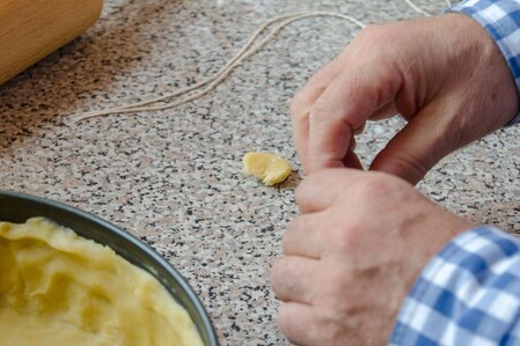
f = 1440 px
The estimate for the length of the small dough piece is 2.6 cm.
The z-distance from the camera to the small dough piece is 76.9 cm.
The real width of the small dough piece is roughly 1.5 cm.
